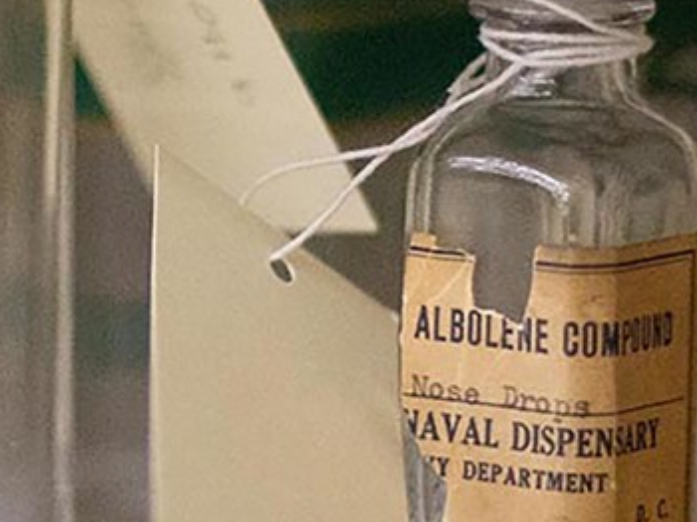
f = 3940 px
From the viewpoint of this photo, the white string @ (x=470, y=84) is 0.54 meters away.
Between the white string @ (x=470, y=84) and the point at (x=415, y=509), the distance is 0.06 meters.
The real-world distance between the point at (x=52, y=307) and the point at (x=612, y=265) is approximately 0.09 meters.
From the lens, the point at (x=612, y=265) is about 0.51 meters away.
